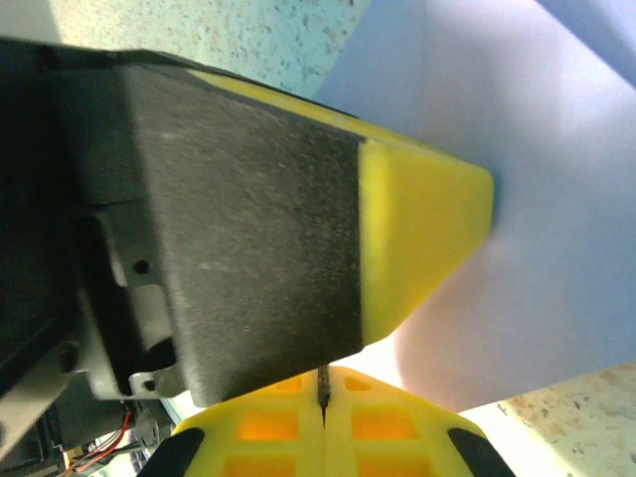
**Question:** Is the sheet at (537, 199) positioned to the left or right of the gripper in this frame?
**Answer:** Right.

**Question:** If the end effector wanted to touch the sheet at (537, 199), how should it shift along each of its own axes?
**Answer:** Right by 0.042 m / up by 0.046 m / forward by 0.006 m.

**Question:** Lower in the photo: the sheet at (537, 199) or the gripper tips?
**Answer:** The gripper tips.

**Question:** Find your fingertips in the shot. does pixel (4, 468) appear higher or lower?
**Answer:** Lower.

